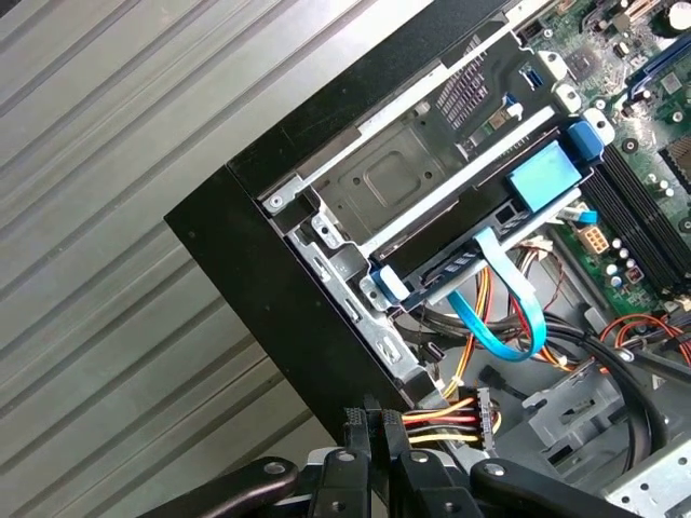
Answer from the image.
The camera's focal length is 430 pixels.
Operator: Can you see whether the disk at pixel (540, 174) or point (606, 163) is farther from the camera?
1. the disk at pixel (540, 174)
2. point (606, 163)
Robot: 2
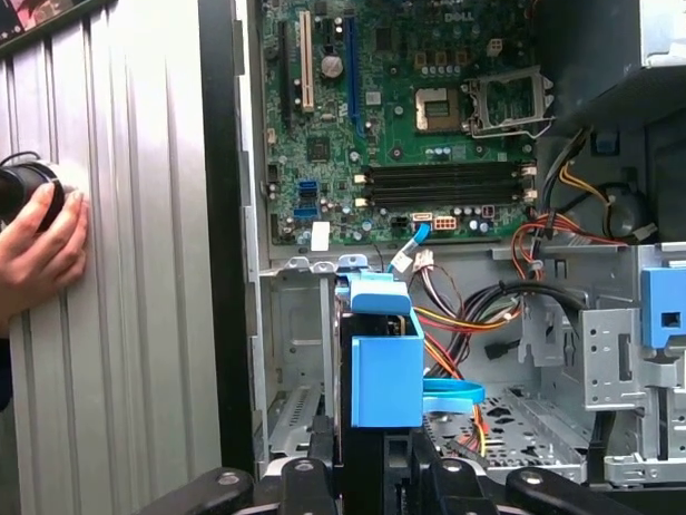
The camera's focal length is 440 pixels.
Operator: Can you see whether point (623, 143) or the blue carrier at pixel (385, 377) is farther from the camera?
1. point (623, 143)
2. the blue carrier at pixel (385, 377)
Robot: 1
